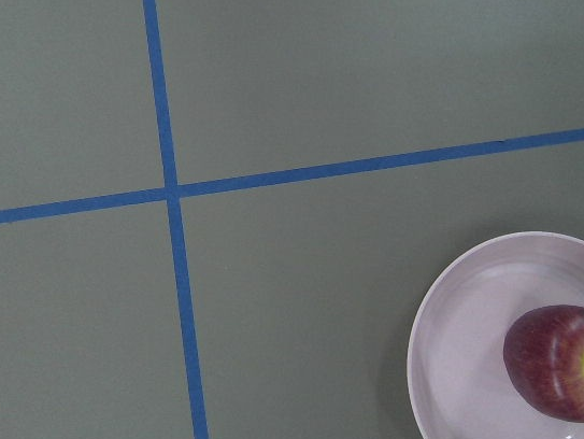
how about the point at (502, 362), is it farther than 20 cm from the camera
Yes.
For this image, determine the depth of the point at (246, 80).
40.1 cm.
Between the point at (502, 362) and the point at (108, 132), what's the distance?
35.0 cm.
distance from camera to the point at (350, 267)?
38.7 cm.
